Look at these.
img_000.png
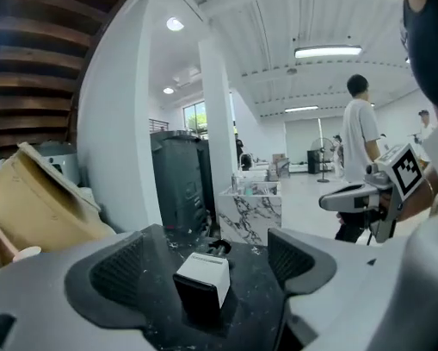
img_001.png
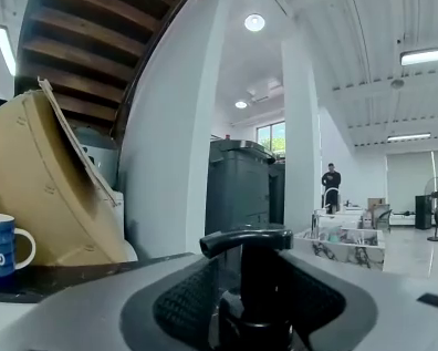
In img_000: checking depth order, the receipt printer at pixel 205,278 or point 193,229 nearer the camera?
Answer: The receipt printer at pixel 205,278
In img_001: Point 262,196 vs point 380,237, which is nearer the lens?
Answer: Point 380,237
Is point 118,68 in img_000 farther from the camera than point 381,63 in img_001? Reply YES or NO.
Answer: NO
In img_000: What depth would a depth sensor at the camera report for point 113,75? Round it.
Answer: 63 centimeters
